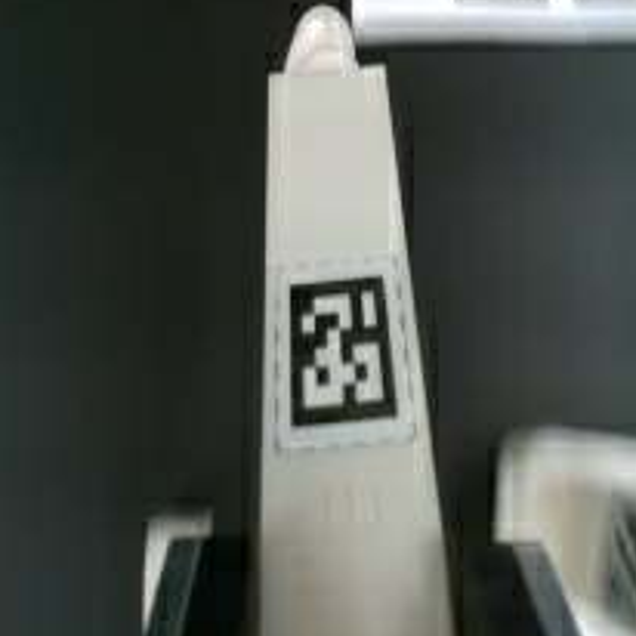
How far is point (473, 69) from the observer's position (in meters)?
0.252

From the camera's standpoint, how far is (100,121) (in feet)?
0.818

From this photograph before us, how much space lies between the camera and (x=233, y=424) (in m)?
0.242

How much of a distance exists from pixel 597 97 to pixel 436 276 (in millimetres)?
99

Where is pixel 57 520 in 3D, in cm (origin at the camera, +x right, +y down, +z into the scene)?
(-12.7, 5.5, 23.8)

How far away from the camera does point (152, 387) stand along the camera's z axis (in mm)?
242

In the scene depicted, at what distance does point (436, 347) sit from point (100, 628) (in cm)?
18.2

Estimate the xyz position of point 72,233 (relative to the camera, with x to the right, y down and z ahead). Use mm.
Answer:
(-123, -24, 246)

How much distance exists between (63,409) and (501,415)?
0.711 ft

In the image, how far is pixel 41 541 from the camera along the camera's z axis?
0.779ft

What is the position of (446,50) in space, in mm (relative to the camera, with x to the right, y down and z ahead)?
(66, -78, 253)

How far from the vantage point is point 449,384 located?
244 millimetres

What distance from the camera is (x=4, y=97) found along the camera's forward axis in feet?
0.820

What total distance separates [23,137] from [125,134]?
5.1cm

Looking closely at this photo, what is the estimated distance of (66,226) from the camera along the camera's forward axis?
24.6cm

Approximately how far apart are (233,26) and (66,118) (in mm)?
88

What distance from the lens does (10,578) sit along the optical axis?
0.236 metres

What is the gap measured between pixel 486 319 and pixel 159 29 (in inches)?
7.35
